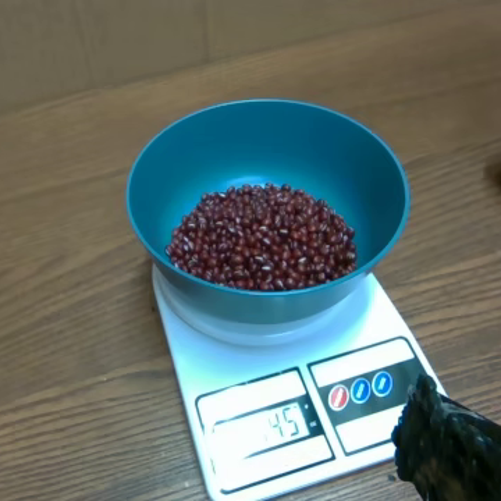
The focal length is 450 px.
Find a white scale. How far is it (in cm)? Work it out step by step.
Pixel: (294, 387)
Endpoints: (181, 390), (409, 331)
Apparent size = sqrt((409 - 181)**2 + (390 - 331)**2) = 236 px
Actual size ~ 15.2 cm
Depth = focal length * actual size / apparent size = 450 * 15.2 / 236 = 29.0 cm
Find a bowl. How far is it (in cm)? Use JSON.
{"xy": [256, 141], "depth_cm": 34.3}
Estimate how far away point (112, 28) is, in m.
0.518
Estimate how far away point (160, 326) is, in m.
0.335
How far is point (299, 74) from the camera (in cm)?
54.1
